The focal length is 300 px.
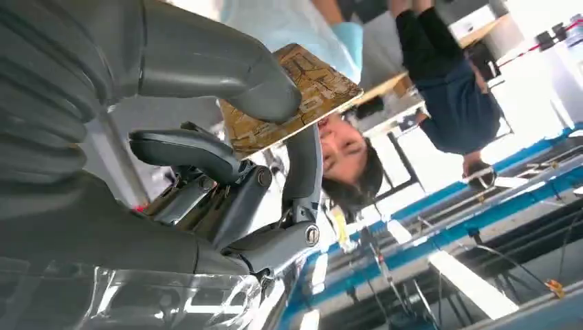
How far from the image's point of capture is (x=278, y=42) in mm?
791

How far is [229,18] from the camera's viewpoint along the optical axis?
0.82 m

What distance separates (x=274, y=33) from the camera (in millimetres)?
790

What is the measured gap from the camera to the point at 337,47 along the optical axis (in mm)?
812

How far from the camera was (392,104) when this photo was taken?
287.4 centimetres

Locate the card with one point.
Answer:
(315, 84)

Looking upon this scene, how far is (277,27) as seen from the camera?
0.79 meters
